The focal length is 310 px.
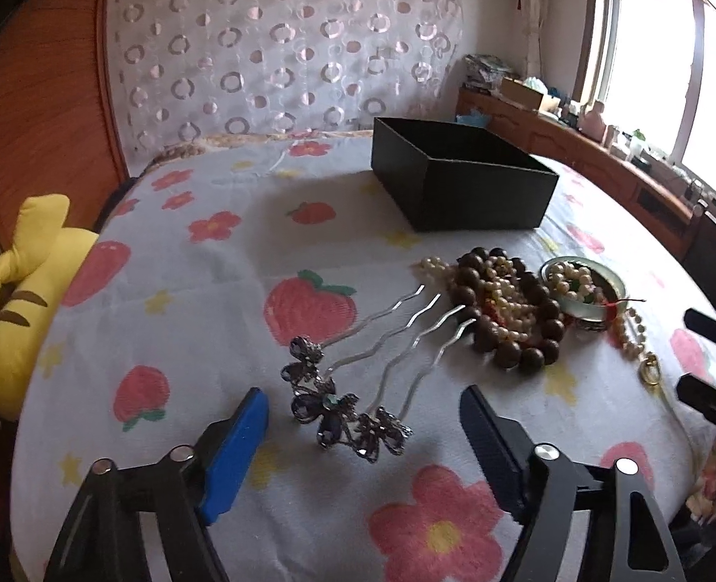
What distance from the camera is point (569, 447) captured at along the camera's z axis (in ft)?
0.34

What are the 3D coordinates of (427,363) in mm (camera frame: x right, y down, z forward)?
(32, 34, 138)

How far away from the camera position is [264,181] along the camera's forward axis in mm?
274

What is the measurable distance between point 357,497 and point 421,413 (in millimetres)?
45

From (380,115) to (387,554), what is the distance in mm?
2267

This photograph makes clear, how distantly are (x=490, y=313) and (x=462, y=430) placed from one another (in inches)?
2.69

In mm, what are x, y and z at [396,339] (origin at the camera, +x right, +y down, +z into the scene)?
(19, 24, 148)

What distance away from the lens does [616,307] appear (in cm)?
13.5

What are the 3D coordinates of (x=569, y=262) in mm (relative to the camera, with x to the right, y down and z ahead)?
(154, -23, 186)

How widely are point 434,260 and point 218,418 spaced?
5.92 inches

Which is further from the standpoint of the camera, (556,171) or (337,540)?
(556,171)

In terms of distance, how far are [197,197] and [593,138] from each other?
187.0cm

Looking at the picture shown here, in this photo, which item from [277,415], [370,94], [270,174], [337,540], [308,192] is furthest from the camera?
[370,94]

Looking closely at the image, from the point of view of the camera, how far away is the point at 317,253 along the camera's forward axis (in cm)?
19.3

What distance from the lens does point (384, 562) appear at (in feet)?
0.25

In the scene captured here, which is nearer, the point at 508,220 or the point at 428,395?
the point at 428,395

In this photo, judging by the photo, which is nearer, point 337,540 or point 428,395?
point 337,540

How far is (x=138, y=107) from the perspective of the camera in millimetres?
1342

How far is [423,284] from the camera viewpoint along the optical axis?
0.18m

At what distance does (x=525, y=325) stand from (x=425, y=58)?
7.321 feet

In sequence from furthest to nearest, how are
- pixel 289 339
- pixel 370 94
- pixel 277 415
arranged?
pixel 370 94
pixel 289 339
pixel 277 415

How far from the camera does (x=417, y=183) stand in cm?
19.7

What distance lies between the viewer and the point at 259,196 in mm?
251
